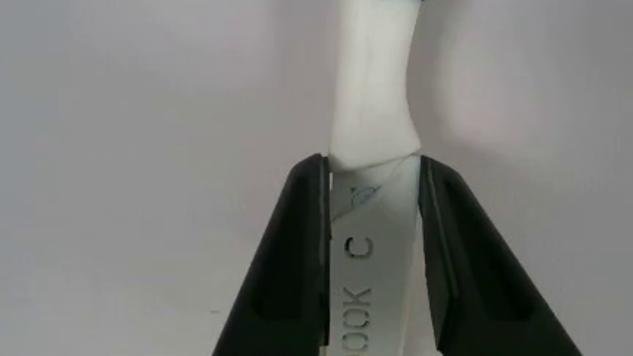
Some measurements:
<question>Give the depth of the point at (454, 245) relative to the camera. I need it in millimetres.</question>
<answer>88 millimetres</answer>
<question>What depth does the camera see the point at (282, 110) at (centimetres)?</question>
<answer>14.8 centimetres</answer>
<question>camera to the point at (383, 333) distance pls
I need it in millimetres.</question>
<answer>123 millimetres</answer>
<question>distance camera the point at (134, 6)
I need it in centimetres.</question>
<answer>15.0 centimetres</answer>
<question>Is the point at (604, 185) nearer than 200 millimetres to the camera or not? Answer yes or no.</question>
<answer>yes</answer>
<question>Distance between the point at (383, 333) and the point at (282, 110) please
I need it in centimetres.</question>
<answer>7.2 centimetres</answer>
